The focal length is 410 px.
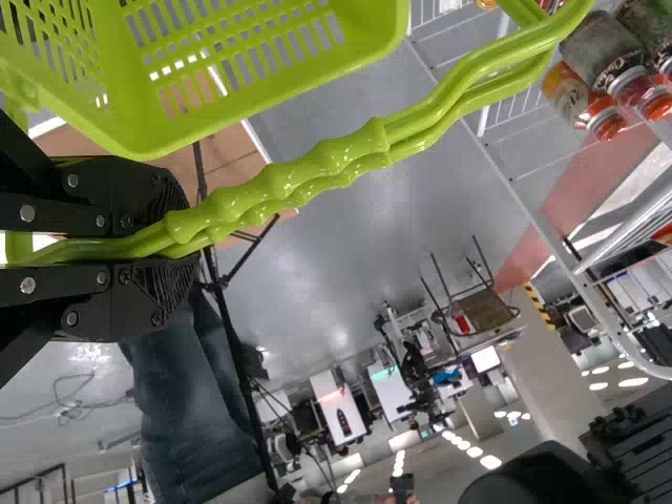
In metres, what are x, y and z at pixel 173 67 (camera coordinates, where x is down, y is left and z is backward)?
(-0.154, 0.137, -0.348)

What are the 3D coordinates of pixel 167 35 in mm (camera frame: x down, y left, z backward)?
(-180, 142, -345)

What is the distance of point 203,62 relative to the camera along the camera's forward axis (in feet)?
1.14

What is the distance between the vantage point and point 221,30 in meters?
0.34

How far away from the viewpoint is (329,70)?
12.85 inches

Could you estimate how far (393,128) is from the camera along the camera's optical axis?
6.16 inches

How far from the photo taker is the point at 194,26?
1.124ft

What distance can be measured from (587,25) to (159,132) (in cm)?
54.5

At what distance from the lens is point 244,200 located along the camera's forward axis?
0.14m

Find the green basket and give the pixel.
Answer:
[138,127]

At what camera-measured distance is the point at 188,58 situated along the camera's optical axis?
35.0 centimetres

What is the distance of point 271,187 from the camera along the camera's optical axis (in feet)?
0.47

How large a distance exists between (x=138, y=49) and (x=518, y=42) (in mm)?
306
